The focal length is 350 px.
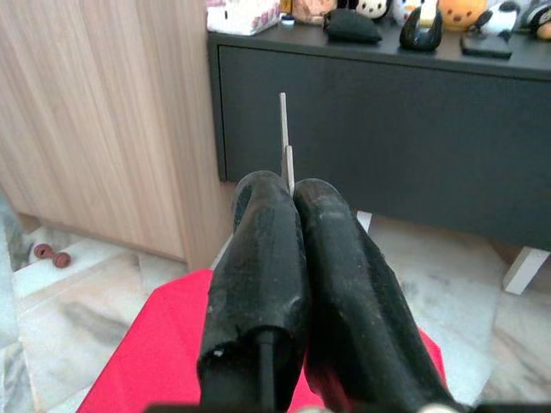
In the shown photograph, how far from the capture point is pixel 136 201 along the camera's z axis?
2.488 ft

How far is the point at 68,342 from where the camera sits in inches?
29.43

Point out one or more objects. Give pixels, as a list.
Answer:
- thin key (283,138)

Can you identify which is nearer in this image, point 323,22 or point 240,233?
point 240,233

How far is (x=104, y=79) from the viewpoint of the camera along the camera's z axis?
1.956 feet

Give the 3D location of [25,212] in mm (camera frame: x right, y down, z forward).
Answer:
(-673, 32, 945)

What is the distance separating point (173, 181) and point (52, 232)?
0.568 meters

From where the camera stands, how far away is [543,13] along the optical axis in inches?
28.02

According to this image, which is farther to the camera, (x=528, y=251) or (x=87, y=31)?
(x=528, y=251)

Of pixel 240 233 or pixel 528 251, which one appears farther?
pixel 528 251

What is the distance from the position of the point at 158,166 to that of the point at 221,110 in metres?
0.182

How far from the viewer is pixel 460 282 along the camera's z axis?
2.931ft

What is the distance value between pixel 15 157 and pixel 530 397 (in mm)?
1222

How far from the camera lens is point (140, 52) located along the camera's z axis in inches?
21.28

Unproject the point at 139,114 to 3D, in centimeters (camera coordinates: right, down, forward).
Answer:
(-23.4, -15.5, 61.2)

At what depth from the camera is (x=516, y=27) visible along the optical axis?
0.749 m

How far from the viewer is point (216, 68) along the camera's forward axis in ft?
2.244

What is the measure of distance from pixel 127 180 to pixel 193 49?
0.298 metres
